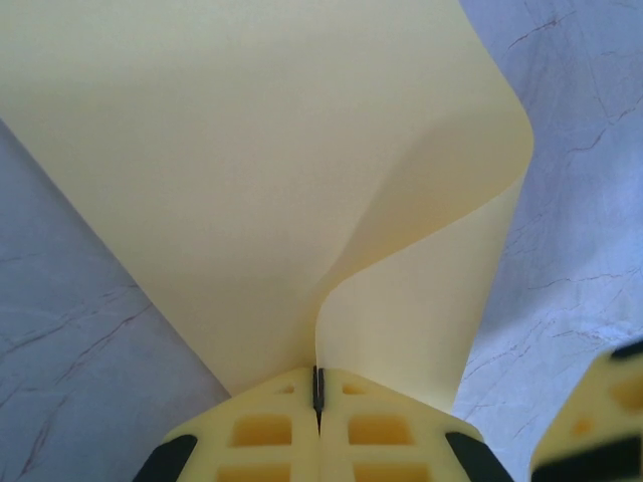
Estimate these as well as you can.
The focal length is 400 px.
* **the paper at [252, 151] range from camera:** 0.08 m
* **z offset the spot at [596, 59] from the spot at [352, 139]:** 0.05 m
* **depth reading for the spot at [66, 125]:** 0.06 m
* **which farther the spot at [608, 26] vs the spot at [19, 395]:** The spot at [608, 26]
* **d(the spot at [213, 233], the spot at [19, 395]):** 0.04 m
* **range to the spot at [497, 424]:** 0.15 m
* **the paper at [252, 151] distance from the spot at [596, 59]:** 0.14 m
